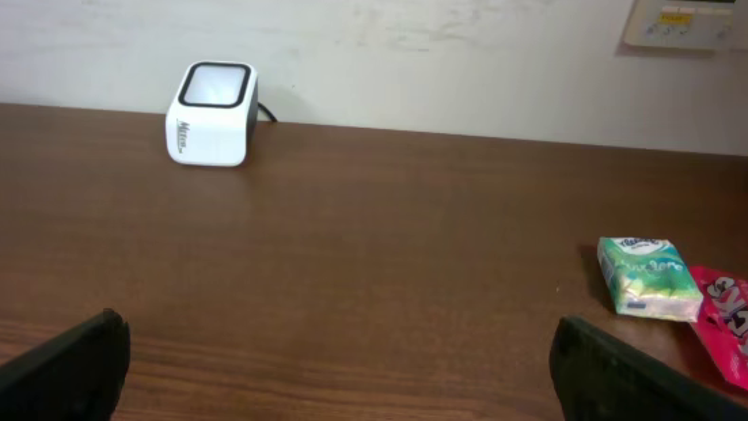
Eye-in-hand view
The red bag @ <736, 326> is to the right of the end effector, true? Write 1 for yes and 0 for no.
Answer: 1
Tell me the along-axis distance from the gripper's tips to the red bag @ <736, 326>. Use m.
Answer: 0.157 meters
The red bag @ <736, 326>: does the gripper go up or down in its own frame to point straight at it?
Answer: down
